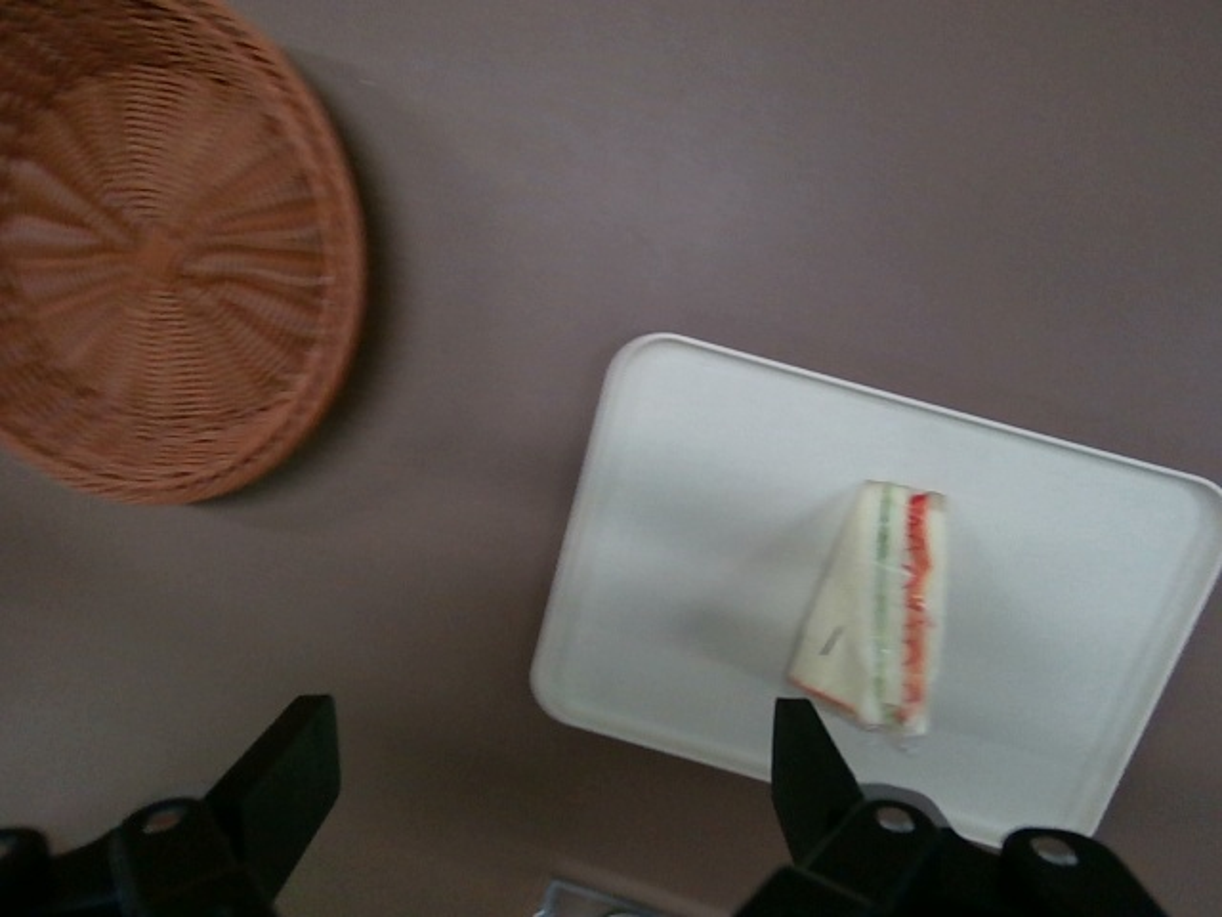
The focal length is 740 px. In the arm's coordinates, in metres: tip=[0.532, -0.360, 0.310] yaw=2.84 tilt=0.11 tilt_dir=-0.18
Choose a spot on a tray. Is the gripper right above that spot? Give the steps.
Tray: at (728, 459)
Where the gripper would land: (646, 465)
Gap right in the picture ≈ 0.050 m
Gap up in the picture ≈ 0.004 m
Picture right, in the arm's axes = (cos(yaw), sin(yaw)) = (cos(2.84), sin(2.84)) = (-0.955, 0.297)
Picture up, in the arm's axes = (-sin(yaw), cos(yaw)) = (-0.297, -0.955)
Move = gap right · picture right + gap up · picture up = 0.050 · (-0.955, 0.297) + 0.004 · (-0.297, -0.955) = (-0.049, 0.011) m
New position = tip + move = (0.532, -0.360) + (-0.049, 0.011) = (0.483, -0.349) m
Length of the move = √((-0.049)² + 0.011²) = 0.050 m
Lined up (within 0.02 m)? 0.050 ≥ 0.02, so no
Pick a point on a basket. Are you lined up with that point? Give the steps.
Basket: at (184, 243)
Where the gripper would land: (646, 465)
Gap right in the picture ≈ -0.282 m
Gap up in the picture ≈ 0.139 m
Picture right, in the arm's axes = (cos(yaw), sin(yaw)) = (cos(2.84), sin(2.84)) = (-0.955, 0.297)
Picture up, in the arm's axes = (-sin(yaw), cos(yaw)) = (-0.297, -0.955)
Move = gap right · picture right + gap up · picture up = -0.282 · (-0.955, 0.297) + 0.139 · (-0.297, -0.955) = (0.228, -0.216) m
New position = tip + move = (0.532, -0.360) + (0.228, -0.216) = (0.760, -0.576) m
Length of the move = √(0.228² + (-0.216)²) = 0.314 m
Lined up (within 0.02 m)? 0.314 ≥ 0.02, so no
